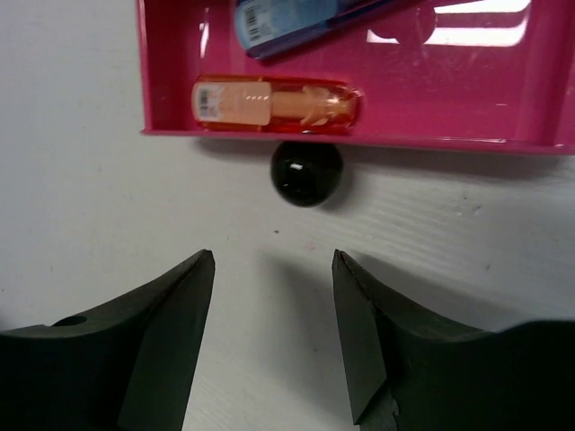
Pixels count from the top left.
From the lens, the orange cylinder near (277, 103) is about 153 millimeters away.
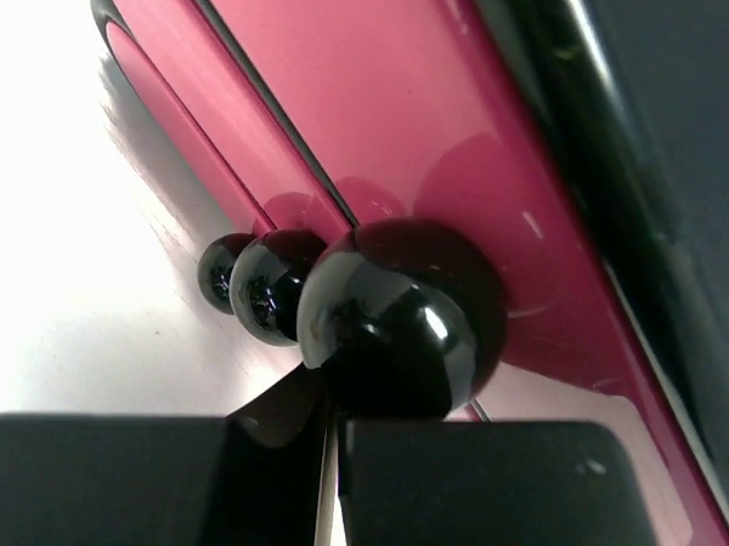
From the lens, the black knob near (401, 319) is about 67 millimeters away.
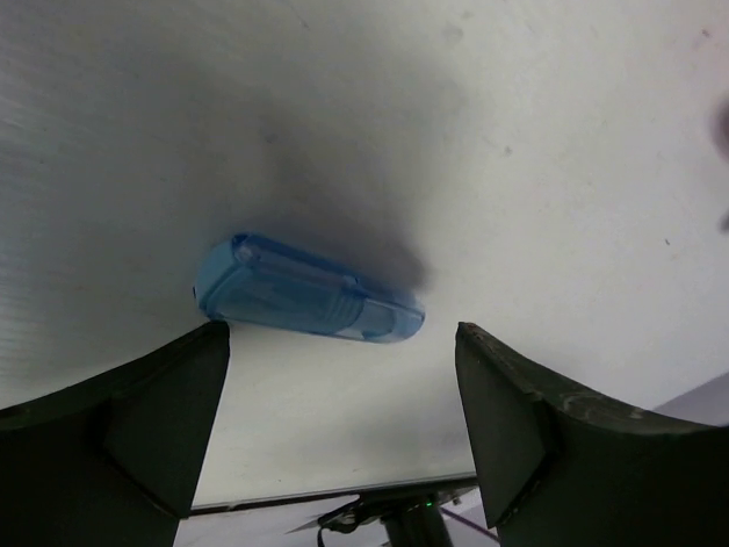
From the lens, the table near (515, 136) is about 123 millimeters away.
